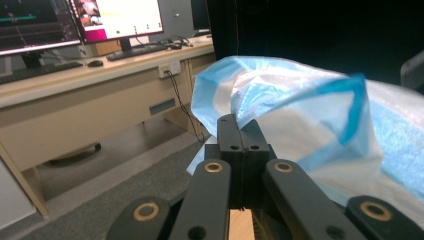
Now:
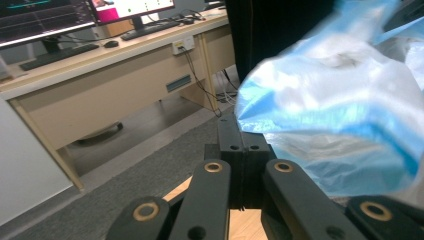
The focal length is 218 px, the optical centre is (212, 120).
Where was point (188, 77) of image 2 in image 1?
[172, 101]
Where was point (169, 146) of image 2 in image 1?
[148, 170]
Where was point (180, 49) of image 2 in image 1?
[166, 73]
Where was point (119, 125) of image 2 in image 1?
[97, 146]
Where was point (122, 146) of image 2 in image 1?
[98, 168]
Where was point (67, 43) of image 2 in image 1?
[49, 59]
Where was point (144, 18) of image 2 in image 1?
[132, 40]
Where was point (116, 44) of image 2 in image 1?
[101, 64]
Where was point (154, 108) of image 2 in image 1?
[136, 130]
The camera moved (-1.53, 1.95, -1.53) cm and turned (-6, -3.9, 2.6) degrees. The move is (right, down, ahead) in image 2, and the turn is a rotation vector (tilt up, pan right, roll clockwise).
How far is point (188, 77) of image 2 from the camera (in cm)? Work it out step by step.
Same point in image 1: (172, 101)
Lens distortion: small
Without the rotation = (172, 101) rotated by (6, 3.9, -2.6) degrees = (185, 80)
Shift in x = 185 - 188 = -3 px, too small to triangulate
Depth: about 165.5 cm
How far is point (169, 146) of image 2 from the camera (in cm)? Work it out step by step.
Same point in image 1: (148, 170)
Lens distortion: small
Without the rotation = (148, 170) rotated by (6, 3.9, -2.6) degrees = (167, 148)
Shift in x = 167 - 169 = -2 px, too small to triangulate
Depth: about 159.9 cm
